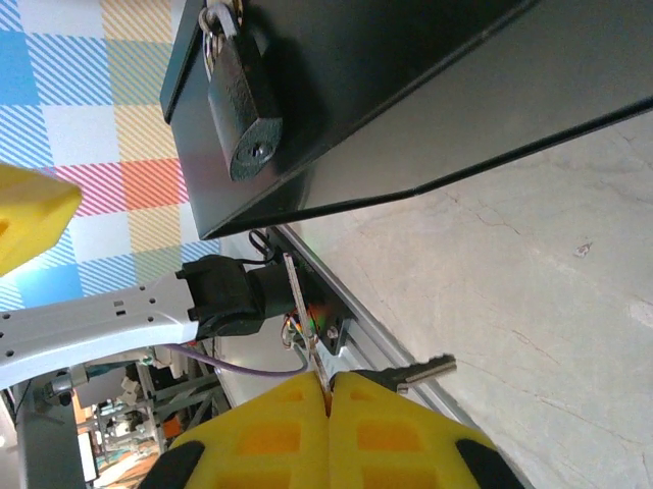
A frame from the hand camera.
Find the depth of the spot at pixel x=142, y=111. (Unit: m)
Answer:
approximately 0.597 metres
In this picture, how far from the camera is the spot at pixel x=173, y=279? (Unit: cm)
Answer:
approximately 41.0 centimetres
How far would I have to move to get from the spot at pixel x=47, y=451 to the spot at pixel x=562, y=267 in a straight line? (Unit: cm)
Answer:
approximately 93.0 centimetres
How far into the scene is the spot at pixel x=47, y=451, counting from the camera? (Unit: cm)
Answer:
approximately 75.8 centimetres
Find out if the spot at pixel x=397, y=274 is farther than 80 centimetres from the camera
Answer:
no
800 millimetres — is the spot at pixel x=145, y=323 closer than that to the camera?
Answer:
yes
